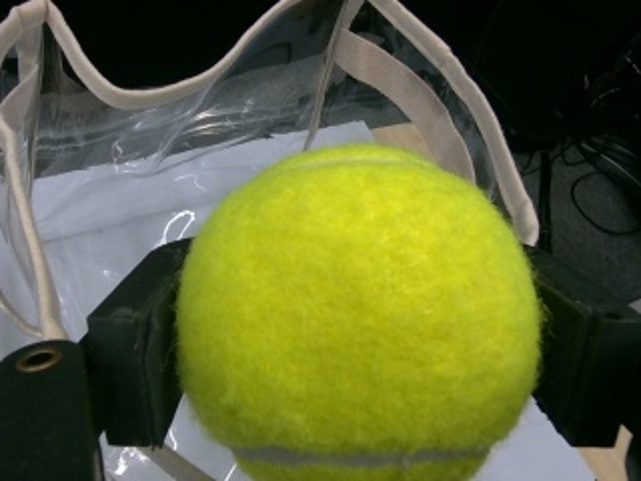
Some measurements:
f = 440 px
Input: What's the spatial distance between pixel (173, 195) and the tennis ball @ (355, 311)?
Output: 361 mm.
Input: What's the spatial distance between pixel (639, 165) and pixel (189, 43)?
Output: 1619 mm.
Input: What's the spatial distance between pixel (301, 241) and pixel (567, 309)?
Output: 48 mm.
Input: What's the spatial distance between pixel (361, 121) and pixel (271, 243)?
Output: 464 mm.
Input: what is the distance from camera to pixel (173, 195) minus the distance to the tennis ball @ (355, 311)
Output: 330 mm.
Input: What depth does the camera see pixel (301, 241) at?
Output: 62 mm.
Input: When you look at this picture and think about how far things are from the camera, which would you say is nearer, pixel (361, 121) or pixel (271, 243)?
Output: Pixel (271, 243).
